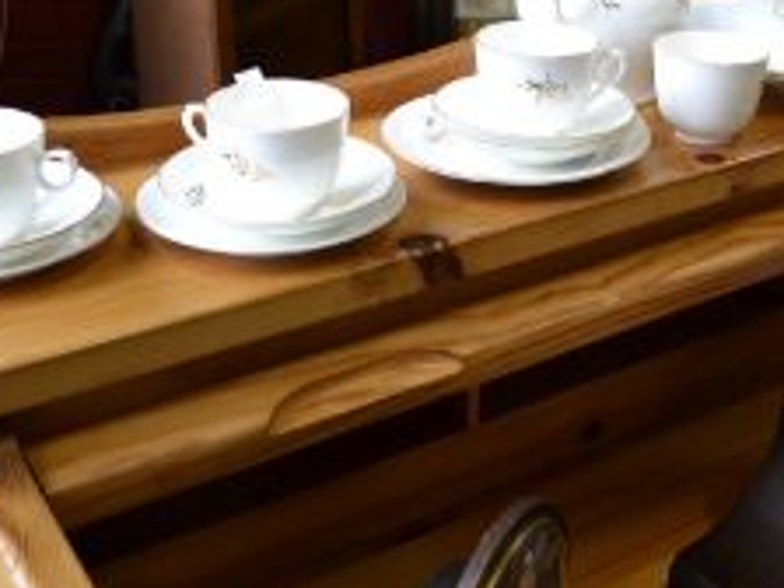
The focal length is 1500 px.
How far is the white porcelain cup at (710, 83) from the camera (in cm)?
111.6
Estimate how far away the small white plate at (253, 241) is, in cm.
94.7
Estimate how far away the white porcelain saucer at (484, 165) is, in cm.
106.2
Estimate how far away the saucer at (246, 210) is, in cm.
98.9
